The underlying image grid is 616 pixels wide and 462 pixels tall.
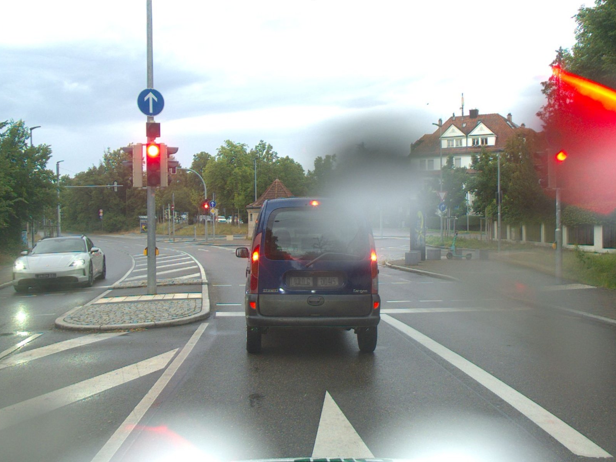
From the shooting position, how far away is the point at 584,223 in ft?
124

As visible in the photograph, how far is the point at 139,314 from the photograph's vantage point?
33.6 feet

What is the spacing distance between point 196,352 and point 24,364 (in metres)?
2.07

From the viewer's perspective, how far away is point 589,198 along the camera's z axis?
124ft

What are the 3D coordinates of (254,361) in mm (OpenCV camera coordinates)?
(-610, 1409, 7052)

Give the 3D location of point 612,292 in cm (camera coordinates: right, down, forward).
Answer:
(645, 124, 1314)

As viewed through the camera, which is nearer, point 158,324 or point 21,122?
point 158,324

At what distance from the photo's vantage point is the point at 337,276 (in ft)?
23.5

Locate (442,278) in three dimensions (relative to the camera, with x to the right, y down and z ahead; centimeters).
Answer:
(392, 132, 1806)

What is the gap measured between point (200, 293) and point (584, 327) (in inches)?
309

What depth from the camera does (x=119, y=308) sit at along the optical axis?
11.0 m

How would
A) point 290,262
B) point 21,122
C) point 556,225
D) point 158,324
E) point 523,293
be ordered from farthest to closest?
1. point 556,225
2. point 21,122
3. point 523,293
4. point 158,324
5. point 290,262

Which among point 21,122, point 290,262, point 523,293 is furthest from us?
point 21,122

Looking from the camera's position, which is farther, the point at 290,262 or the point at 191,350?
the point at 191,350

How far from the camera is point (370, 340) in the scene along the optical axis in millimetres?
7296

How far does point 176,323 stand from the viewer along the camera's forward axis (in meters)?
9.56

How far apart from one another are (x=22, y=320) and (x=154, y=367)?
211 inches

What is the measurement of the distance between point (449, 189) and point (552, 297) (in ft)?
104

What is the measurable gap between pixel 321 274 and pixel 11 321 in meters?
6.72

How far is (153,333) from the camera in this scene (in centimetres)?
910

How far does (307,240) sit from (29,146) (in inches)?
1469

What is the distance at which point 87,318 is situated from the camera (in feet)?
32.7

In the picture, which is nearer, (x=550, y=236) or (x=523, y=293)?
(x=523, y=293)
